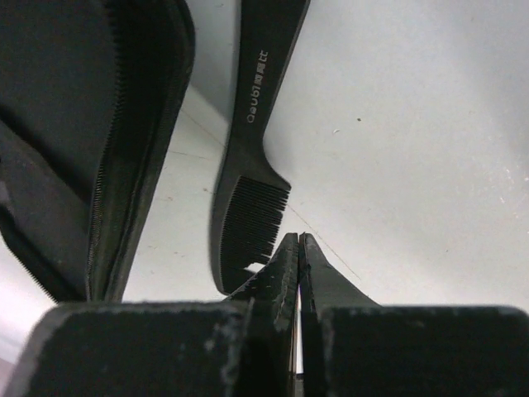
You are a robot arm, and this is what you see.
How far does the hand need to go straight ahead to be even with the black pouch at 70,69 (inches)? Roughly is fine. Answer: 1 inch
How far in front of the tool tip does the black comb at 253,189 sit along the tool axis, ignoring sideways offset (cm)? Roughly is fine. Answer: 3 centimetres
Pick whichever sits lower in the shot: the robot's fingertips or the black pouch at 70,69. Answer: The robot's fingertips
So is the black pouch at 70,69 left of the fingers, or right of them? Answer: Left
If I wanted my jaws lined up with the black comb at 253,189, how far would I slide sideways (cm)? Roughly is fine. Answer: Left: 2 centimetres
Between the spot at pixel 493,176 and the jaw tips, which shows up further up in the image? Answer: The spot at pixel 493,176
